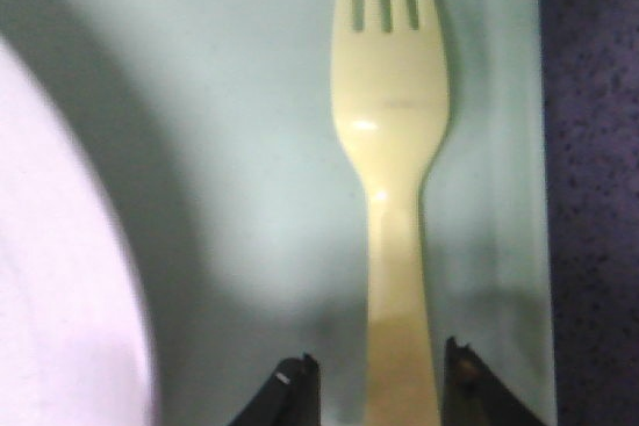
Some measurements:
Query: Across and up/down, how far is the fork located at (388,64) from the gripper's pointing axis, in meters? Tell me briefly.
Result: Shift 0.001 meters right and 0.063 meters up.
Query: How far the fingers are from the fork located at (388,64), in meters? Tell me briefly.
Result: 0.074 meters in a straight line.
